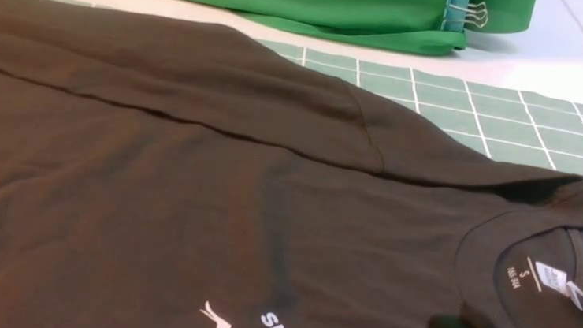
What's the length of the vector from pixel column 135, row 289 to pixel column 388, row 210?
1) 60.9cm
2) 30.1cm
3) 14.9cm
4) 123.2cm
3)
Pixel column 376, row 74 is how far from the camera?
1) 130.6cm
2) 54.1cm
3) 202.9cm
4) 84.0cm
2)
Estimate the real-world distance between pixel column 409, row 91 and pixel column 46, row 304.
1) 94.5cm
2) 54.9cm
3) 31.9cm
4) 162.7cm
3)
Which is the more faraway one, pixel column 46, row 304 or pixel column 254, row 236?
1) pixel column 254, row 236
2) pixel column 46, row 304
1)
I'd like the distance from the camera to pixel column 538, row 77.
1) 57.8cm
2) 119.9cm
1)
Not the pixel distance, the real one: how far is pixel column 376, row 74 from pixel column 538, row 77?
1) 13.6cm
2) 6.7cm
1)
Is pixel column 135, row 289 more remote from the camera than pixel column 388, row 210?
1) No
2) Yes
1)
